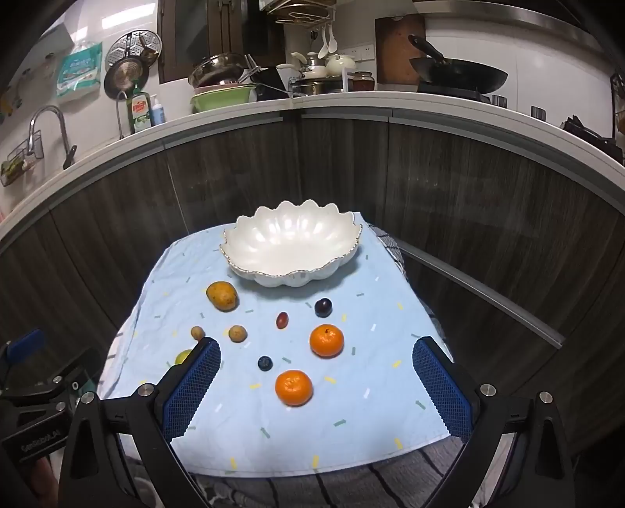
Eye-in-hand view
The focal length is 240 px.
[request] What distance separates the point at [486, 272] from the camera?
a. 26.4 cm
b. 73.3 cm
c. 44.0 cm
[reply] c
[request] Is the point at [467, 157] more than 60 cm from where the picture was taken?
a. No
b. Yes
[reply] a
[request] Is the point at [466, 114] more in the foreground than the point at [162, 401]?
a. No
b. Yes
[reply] a
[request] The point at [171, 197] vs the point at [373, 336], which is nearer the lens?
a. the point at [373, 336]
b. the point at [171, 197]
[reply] a
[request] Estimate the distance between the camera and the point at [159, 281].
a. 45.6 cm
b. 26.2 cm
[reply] a
